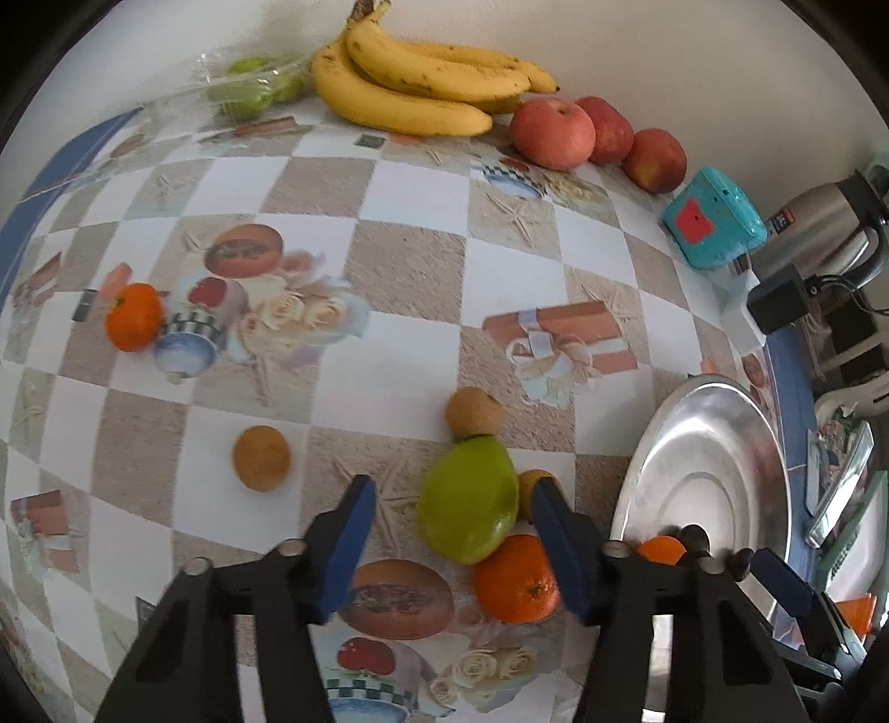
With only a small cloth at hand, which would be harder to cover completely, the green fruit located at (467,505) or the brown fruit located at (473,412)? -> the green fruit
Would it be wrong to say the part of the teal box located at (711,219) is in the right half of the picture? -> no
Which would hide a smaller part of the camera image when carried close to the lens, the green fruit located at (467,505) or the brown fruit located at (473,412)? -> the brown fruit
